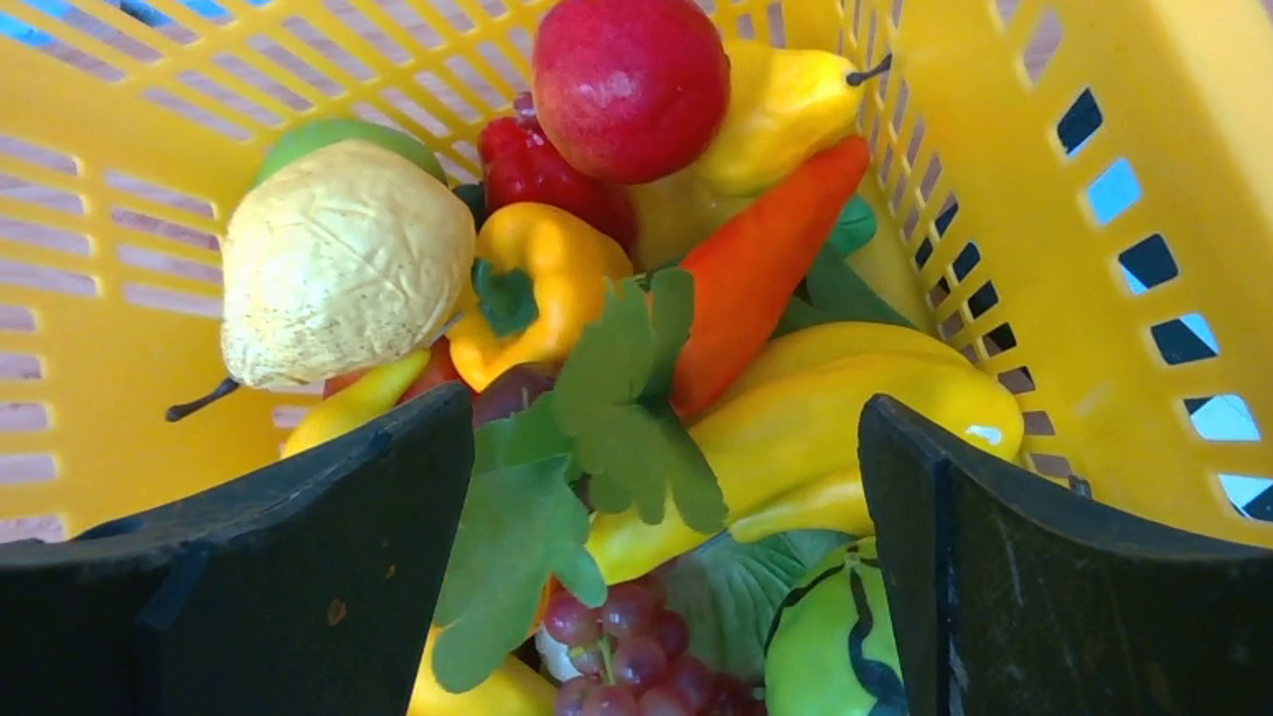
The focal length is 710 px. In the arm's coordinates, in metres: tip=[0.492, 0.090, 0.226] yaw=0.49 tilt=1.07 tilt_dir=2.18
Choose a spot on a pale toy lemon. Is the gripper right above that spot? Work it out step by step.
Pale toy lemon: pixel (343, 263)
Where the gripper would land: (726, 414)
Gap right in the image ≈ -0.103 m
Gap up in the image ≈ 0.043 m
Image right, in the arm's axes = (cos(yaw), sin(yaw)) = (cos(0.49), sin(0.49)) = (0.882, 0.471)
Image up, in the arm's axes = (-sin(yaw), cos(yaw)) = (-0.471, 0.882)
Move = gap right × image right + gap up × image up = -0.103 × (0.882, 0.471) + 0.043 × (-0.471, 0.882) = (-0.111, -0.011) m
Target = tip + move = (0.492, 0.090) + (-0.111, -0.011) = (0.381, 0.079) m
Distance to move = √((-0.111)² + (-0.011)²) = 0.112 m
Lined up (within 0.02 m)? 0.112 ≥ 0.02, so no
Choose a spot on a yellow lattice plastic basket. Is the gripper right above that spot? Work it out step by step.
Yellow lattice plastic basket: pixel (1023, 106)
Where the gripper would land: (726, 414)
Gap right in the image ≈ 0.081 m
Gap up in the image ≈ 0.069 m
Image right, in the arm's axes = (cos(yaw), sin(yaw)) = (cos(0.49), sin(0.49)) = (0.882, 0.471)
Image up, in the arm's axes = (-sin(yaw), cos(yaw)) = (-0.471, 0.882)
Move = gap right × image right + gap up × image up = 0.081 × (0.882, 0.471) + 0.069 × (-0.471, 0.882) = (0.039, 0.099) m
Target = tip + move = (0.492, 0.090) + (0.039, 0.099) = (0.531, 0.189) m
Distance to move = √(0.039² + 0.099²) = 0.106 m
Lined up (within 0.02 m)? 0.106 ≥ 0.02, so no
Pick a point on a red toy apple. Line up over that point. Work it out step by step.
Red toy apple: pixel (630, 81)
Where the gripper would land: (726, 414)
Gap right in the image ≈ -0.030 m
Gap up in the image ≈ 0.112 m
Image right, in the arm's axes = (cos(yaw), sin(yaw)) = (cos(0.49), sin(0.49)) = (0.882, 0.471)
Image up, in the arm's axes = (-sin(yaw), cos(yaw)) = (-0.471, 0.882)
Move = gap right × image right + gap up × image up = -0.030 × (0.882, 0.471) + 0.112 × (-0.471, 0.882) = (-0.079, 0.085) m
Target = tip + move = (0.492, 0.090) + (-0.079, 0.085) = (0.413, 0.175) m
Distance to move = √((-0.079)² + 0.085²) = 0.116 m
Lined up before moving (within 0.02 m)? 0.116 ≥ 0.02, so no
